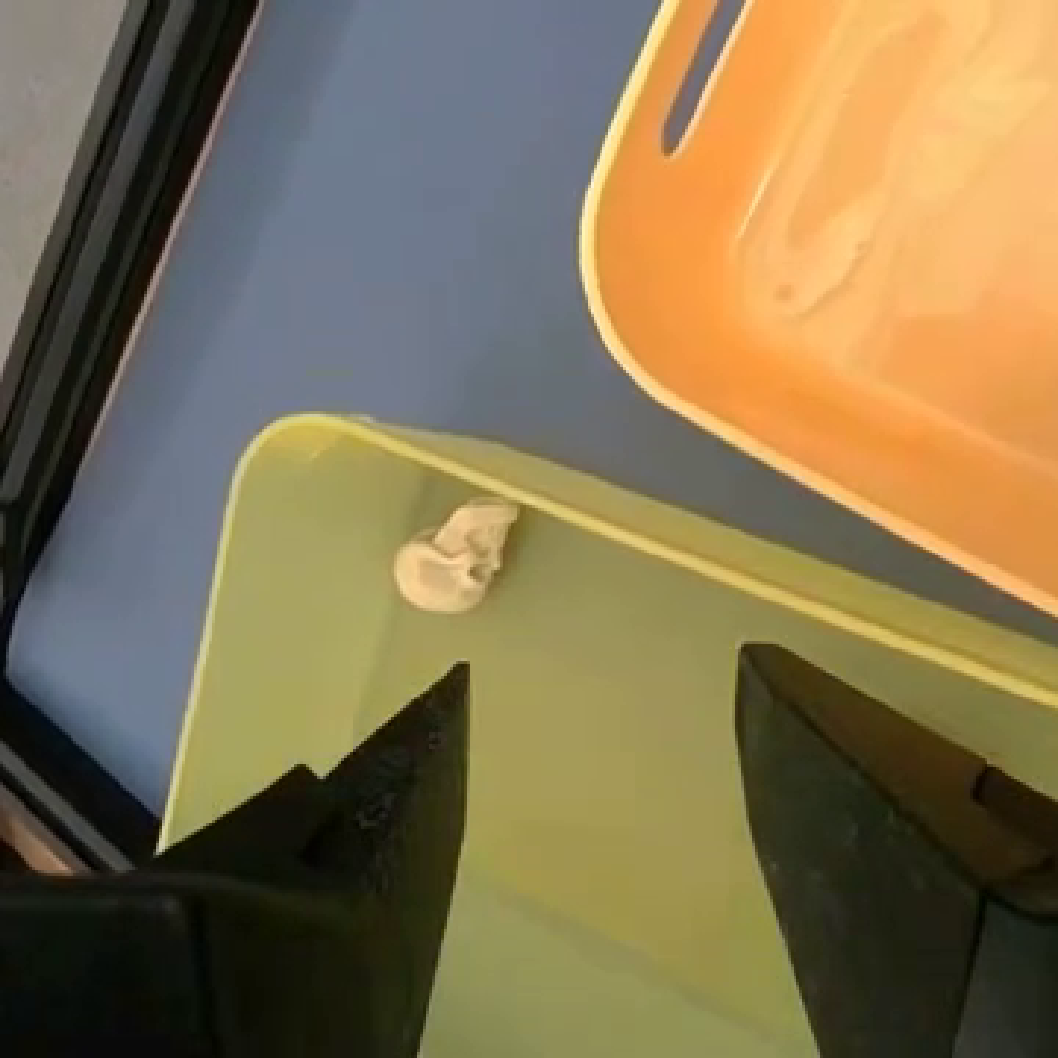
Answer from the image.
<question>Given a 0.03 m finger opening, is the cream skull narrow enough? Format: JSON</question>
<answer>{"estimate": true}</answer>
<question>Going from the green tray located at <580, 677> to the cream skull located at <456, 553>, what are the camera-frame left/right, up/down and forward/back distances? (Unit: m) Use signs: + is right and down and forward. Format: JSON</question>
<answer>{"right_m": -0.030, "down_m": -0.030, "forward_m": -0.002}</answer>
